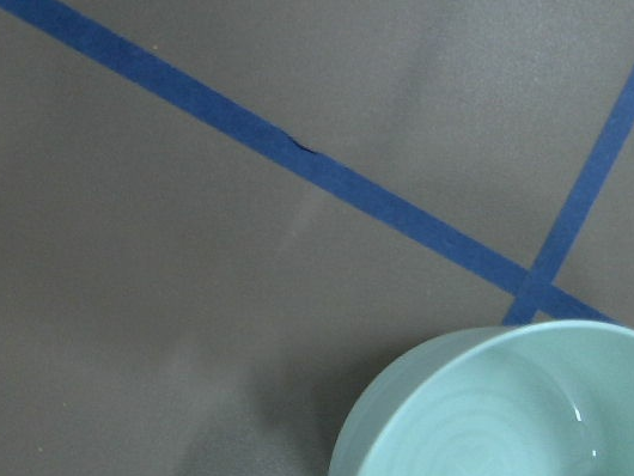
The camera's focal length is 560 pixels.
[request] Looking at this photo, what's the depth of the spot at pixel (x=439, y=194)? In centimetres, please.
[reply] 18.4 centimetres
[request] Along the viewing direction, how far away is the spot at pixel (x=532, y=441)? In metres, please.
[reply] 0.193 metres
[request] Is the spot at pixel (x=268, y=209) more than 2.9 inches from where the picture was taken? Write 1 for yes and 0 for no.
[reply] 1
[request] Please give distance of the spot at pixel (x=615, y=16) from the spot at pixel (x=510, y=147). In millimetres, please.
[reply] 58 millimetres
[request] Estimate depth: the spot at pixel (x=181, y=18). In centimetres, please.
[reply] 16.3 centimetres
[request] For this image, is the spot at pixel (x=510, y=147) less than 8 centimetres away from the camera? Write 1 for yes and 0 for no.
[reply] 0
